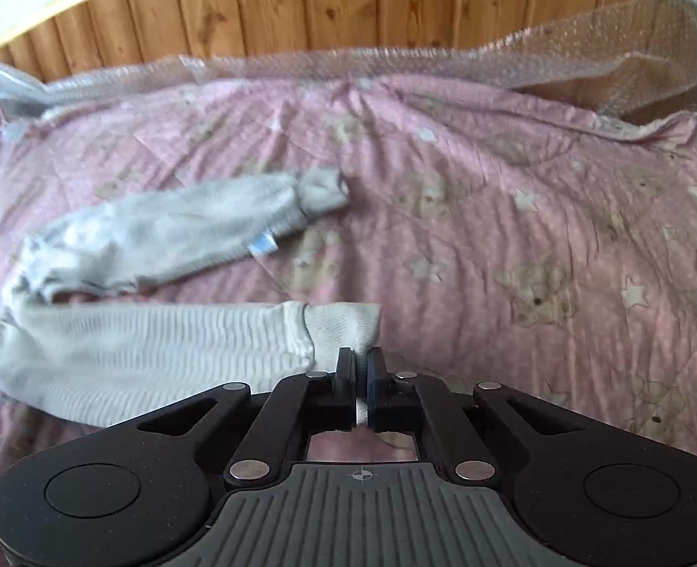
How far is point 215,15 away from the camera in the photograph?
358 mm

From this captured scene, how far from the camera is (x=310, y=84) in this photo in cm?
39.8

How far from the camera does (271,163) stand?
0.329 m

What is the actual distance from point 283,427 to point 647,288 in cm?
26.6

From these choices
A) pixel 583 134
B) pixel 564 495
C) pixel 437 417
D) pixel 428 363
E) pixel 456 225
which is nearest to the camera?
pixel 564 495

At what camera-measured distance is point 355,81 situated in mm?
383

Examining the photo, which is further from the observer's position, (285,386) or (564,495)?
(285,386)

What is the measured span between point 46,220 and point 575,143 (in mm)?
581

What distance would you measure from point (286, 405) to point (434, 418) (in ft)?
0.103

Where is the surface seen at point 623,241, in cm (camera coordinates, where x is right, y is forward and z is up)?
(21.0, 23.8, 3.1)

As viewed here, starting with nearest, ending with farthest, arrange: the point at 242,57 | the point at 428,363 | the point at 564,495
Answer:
the point at 564,495
the point at 428,363
the point at 242,57

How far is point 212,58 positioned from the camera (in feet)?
1.327

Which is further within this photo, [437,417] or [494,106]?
[494,106]

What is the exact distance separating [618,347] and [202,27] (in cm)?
53.0

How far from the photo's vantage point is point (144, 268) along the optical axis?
0.234m

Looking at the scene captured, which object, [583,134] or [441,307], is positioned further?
[583,134]

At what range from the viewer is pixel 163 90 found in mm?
436

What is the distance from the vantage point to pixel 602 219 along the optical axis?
253mm

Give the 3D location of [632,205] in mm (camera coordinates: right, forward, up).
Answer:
(244, 260, 67)

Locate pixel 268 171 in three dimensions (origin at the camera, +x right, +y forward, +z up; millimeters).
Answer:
(-71, 323, 97)

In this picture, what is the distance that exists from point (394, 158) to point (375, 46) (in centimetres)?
16.7

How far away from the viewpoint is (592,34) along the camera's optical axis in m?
0.275

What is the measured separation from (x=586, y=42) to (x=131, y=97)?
585mm
